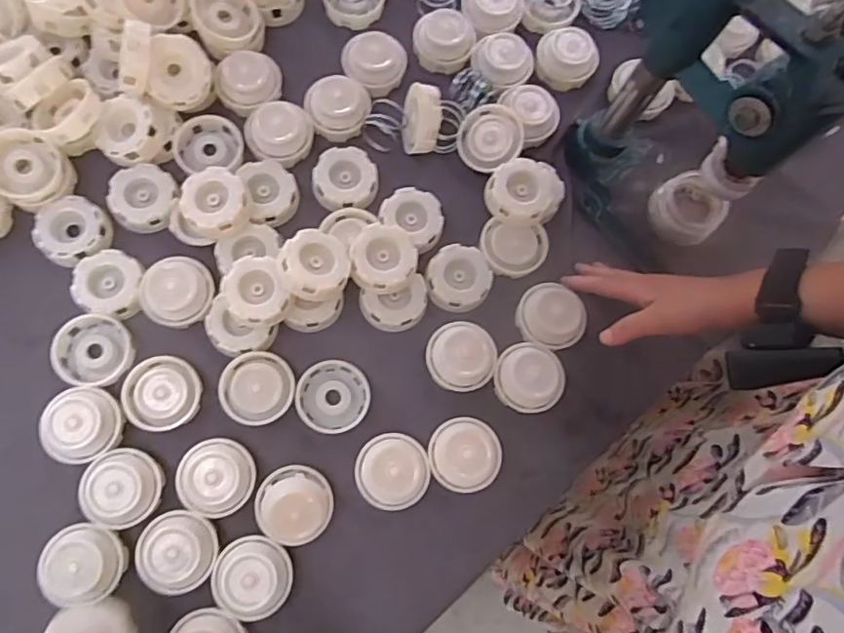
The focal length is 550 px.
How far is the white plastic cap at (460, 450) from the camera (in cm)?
50.2
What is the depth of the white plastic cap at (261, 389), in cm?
52.1
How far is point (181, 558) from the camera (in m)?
0.464
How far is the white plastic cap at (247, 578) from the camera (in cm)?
47.5
